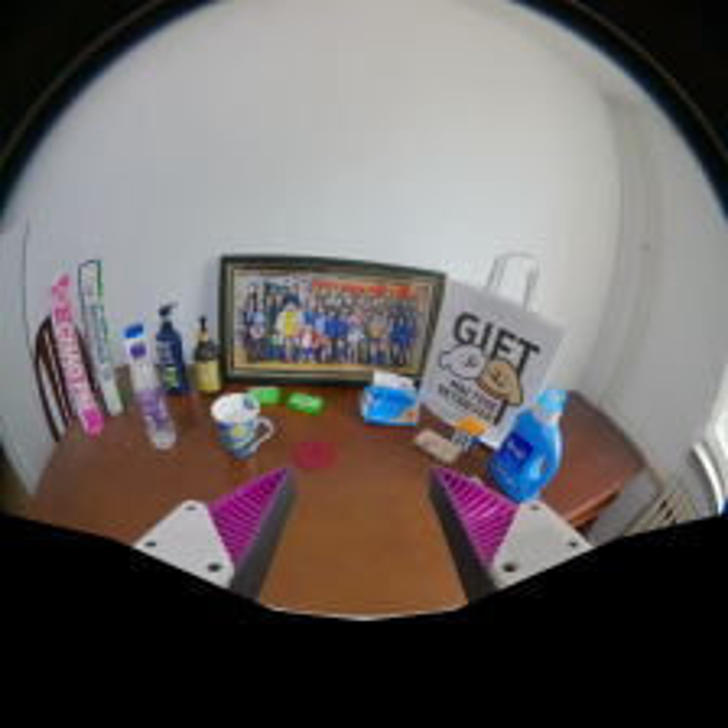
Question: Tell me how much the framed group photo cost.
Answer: Can't tell its price from the photo

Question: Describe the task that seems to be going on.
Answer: Unclear; perhaps a gripper about to handle tabletop items

Question: Depth to pixel column 173, row 248, please. Measure in millimetres. Write numbers in words.
Answer: Six hundred seven millimetres

Question: distance camera the white bag marked GIFT seen at column 495, row 359
Measure in millimetres. Write numbers in words.
Answer: Five hundred eighty-eight millimetres

Question: 1000 millimetres — is pixel column 469, row 310 closer than that to the camera?
Answer: Yes

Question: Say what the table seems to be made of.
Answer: Brown wood

